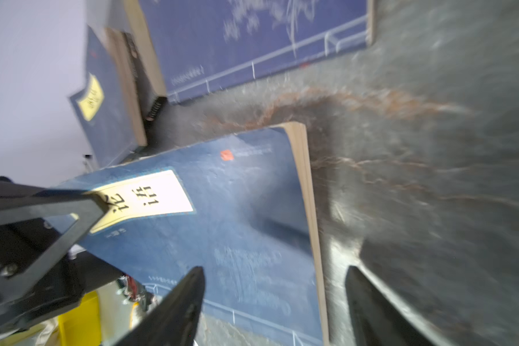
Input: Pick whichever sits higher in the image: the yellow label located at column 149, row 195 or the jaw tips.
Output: the yellow label located at column 149, row 195
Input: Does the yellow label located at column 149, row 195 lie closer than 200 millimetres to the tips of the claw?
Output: yes
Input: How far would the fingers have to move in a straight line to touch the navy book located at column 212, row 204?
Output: 2.2 inches
